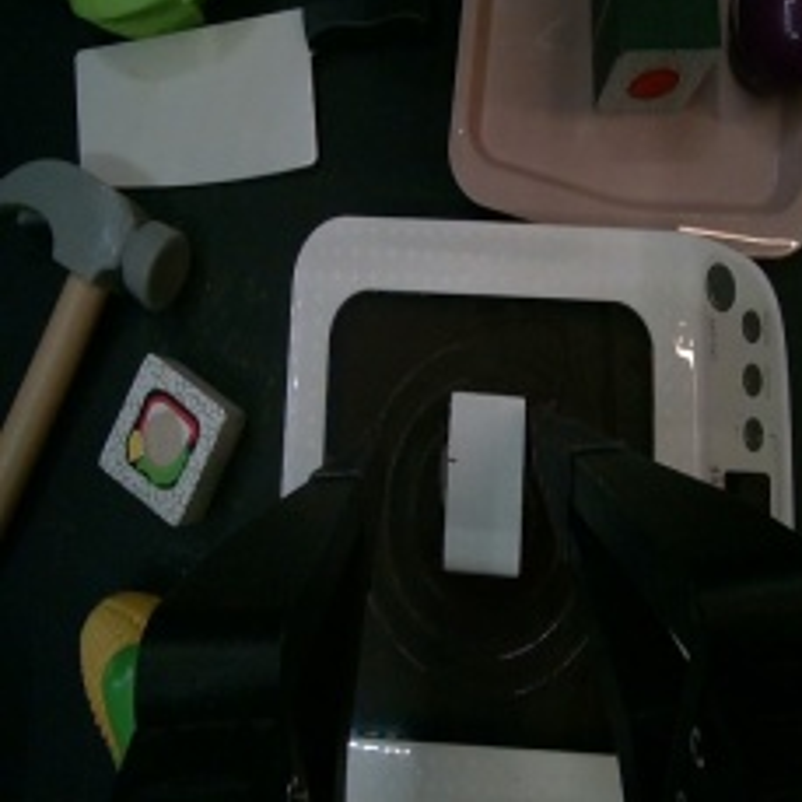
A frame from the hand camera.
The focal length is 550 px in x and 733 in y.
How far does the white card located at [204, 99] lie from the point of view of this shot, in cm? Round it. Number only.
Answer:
23
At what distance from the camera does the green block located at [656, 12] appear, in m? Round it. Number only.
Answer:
0.20
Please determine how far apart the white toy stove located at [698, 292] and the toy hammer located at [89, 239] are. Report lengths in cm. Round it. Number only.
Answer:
22
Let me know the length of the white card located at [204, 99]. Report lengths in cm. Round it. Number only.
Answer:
10
